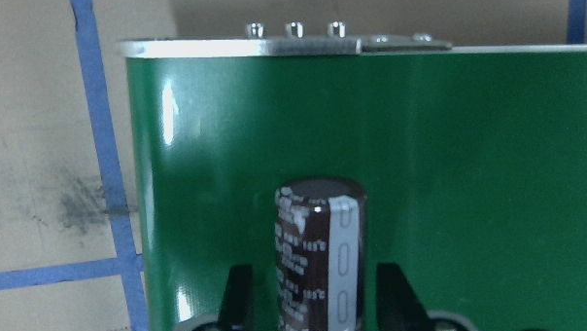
Gripper vs the capacitor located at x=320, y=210 in the camera picture: move up or move down to point straight at it?
=> up
